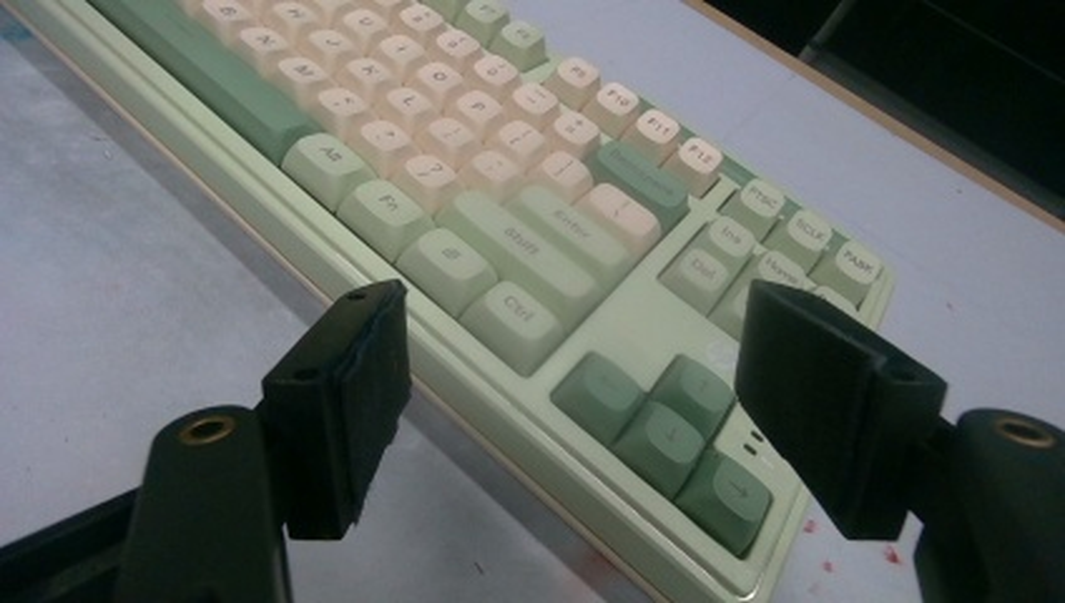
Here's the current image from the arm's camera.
- Putting the Ctrl key @ (508,320) and the green spacebar in a lunchbox without changing their sideways order in the image, on which side does the green spacebar end up: right or left?
- left
- If the gripper ignored the item closer to the image's bottom edge, which of the green spacebar or the Ctrl key @ (508,320) would it pick?
- the green spacebar
- If a spotlight crossed the photo starting at the right edge, would it light the green spacebar after or before lighting the centre?
- after
- Reading the photo row by row from the top, which of the Ctrl key @ (508,320) or the green spacebar would you reach first?
- the green spacebar
